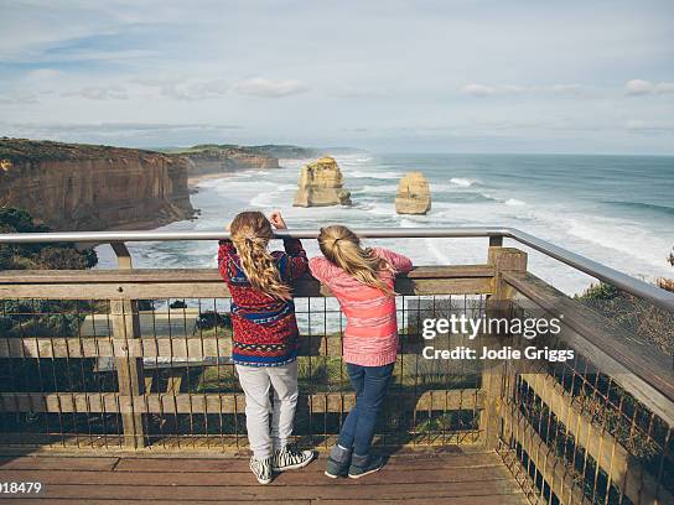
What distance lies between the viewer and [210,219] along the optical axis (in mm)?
60155

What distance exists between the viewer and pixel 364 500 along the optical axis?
299cm

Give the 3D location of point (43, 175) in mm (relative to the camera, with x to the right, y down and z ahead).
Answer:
(-19149, -5059, 36554)

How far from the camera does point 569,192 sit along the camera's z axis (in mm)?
76798

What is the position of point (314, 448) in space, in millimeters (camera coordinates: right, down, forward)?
(-143, 1224, 3479)

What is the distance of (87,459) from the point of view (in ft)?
11.1

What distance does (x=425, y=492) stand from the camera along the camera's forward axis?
10.0 feet

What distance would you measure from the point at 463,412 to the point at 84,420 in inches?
176

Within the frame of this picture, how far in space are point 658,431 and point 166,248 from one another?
35043 mm

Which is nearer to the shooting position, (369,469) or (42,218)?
(369,469)

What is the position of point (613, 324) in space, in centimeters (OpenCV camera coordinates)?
(115, 30, 231)

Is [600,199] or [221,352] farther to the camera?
[600,199]

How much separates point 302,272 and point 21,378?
4.62 meters

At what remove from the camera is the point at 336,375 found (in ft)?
29.5

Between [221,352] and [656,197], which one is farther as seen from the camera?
[656,197]

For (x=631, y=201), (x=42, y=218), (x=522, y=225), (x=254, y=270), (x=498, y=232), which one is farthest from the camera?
(x=631, y=201)

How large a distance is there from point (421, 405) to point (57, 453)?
2.27 meters

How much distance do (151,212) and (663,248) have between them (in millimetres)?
41050

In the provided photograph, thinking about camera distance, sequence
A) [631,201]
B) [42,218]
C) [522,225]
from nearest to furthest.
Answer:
[42,218] < [522,225] < [631,201]

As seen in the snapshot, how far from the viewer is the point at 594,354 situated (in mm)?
2284

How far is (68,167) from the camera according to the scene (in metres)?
39.6

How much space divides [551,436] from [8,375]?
553 cm

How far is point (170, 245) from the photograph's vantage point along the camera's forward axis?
1452 inches
